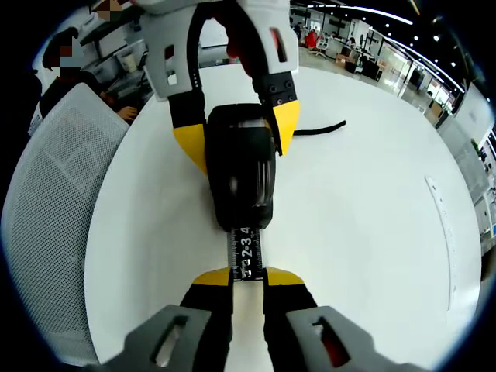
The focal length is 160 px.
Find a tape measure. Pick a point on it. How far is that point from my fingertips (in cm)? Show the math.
Where the fingertips would meet: at (255, 266), depth ≈ 12.5 cm
Tape measure: at (245, 249), depth ≈ 12.1 cm
Forward = object depth − fingertip depth = 12.1 − 12.5 = -0.4 cm
Right of the fingertips ≈ -0.8 cm
Down from the fingertips ≈ -1.6 cm
Distance = √(forward² + right² + down²) = √((-0.4)² + (-0.8)² + (-1.6)²) = 1.8 cm
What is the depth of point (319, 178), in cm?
17.8
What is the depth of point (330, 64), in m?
2.603
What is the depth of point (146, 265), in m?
0.126
